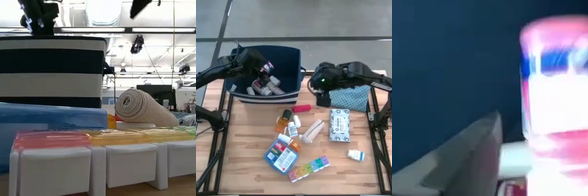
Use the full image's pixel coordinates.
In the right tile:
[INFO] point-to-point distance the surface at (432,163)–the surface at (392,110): 19.9 cm
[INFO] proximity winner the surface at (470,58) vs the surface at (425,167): The surface at (425,167)
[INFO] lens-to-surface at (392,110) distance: 26.1 cm
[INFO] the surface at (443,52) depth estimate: 26.4 cm
